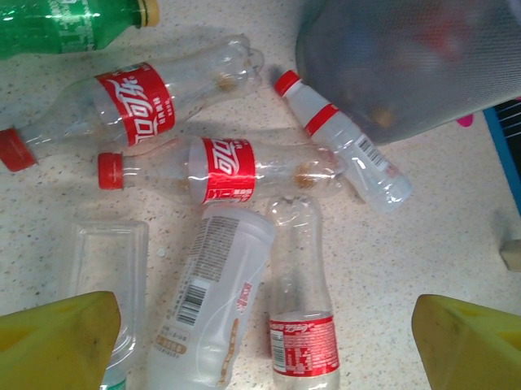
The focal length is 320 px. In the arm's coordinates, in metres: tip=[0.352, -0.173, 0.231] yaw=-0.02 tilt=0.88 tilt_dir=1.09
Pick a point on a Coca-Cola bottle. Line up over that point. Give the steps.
Coca-Cola bottle: at (199, 171)
Going straight down, the gripper lands at: (148, 294)
Error right in the picture ≈ 0.021 m
Error up in the picture ≈ 0.099 m
Picture right, in the arm's axes = (cos(yaw), sin(yaw)) = (cos(-0.02), sin(-0.02)) = (1.000, -0.020)
Picture up, in the arm's axes = (-sin(yaw), cos(yaw)) = (0.020, 1.000)
Move = error right × picture right + error up × picture up = 0.021 × (1.000, -0.020) + 0.099 × (0.020, 1.000) = (0.023, 0.099) m
Target = tip + move = (0.352, -0.173) + (0.023, 0.099) = (0.375, -0.074) m
Distance to move = √(0.023² + 0.099²) = 0.102 m
Lined up to begin with (within 0.02 m)? 0.102 ≥ 0.02, so no
